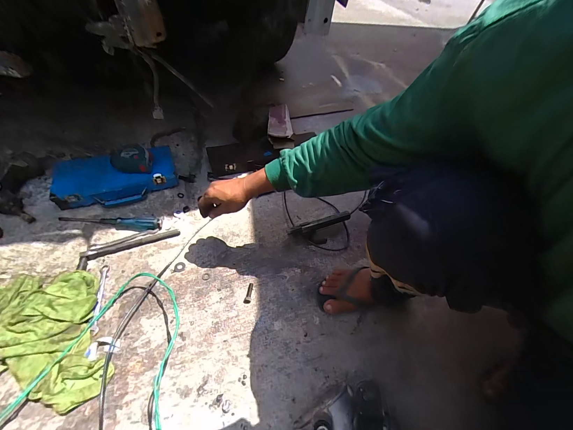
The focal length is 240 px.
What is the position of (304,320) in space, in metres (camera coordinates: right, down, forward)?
(0.042, 0.250, 0.572)

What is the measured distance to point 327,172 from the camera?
0.44 meters

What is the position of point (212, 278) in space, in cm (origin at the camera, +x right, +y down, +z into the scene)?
(-18.9, 16.2, 61.5)

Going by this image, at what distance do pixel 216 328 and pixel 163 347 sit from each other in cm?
11.2

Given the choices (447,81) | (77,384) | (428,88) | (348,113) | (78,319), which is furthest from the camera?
(348,113)

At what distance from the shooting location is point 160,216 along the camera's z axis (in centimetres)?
71.4

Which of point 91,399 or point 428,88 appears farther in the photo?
point 91,399

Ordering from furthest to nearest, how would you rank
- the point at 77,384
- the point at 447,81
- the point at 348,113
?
the point at 348,113
the point at 77,384
the point at 447,81

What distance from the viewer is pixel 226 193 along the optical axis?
0.50 metres

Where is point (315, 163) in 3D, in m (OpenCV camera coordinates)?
(0.052, -0.092, 0.432)

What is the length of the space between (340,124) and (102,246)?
2.196 ft

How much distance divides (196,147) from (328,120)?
0.67 meters

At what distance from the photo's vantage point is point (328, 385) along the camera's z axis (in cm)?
49.4

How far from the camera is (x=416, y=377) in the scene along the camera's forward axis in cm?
53.4

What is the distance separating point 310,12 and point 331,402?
0.90 metres

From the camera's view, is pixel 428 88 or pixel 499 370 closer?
pixel 428 88

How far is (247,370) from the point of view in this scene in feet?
1.64

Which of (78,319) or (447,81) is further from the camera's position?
(78,319)

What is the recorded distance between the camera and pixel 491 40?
0.19m

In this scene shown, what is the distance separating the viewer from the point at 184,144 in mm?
940

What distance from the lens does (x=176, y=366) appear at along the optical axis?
49.4 cm

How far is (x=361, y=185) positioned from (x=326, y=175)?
73 mm

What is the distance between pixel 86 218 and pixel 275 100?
3.139 feet
